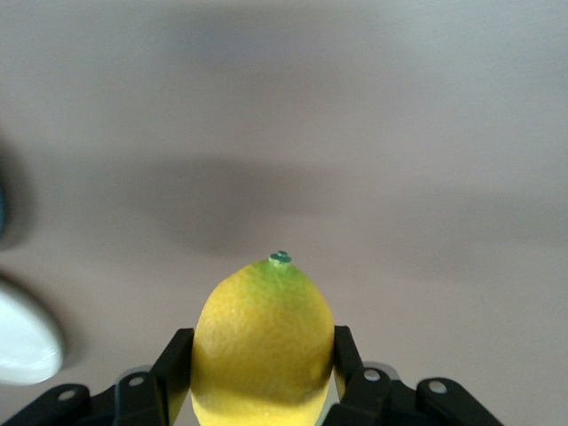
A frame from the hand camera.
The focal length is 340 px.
What distance is the pale plate at pixel 26,343 from the camera at? A rough figure will do. Say it as you would aloud. forty-one centimetres
What's the extra depth of pixel 181,215 beyond pixel 377,114? A rough figure will do. Say it as you would aloud. seven centimetres
Along the viewing direction, how far away is pixel 453,47? A rough figure will do. Say it as you would aloud. twenty centimetres
Are the camera and the lemon at pixel 264,343 separated by more than 5 centimetres? yes
Which one is less deep in the scene, pixel 300,387 or pixel 105,385? pixel 300,387
Any idea how far the pale plate at pixel 26,343 is from the lemon at pixel 264,343? A rough figure will do. Say it as you would aloud. forty-four centimetres
What is the depth value of pixel 130,135? A rough figure will do. Say it as you would aloud. twenty-seven centimetres
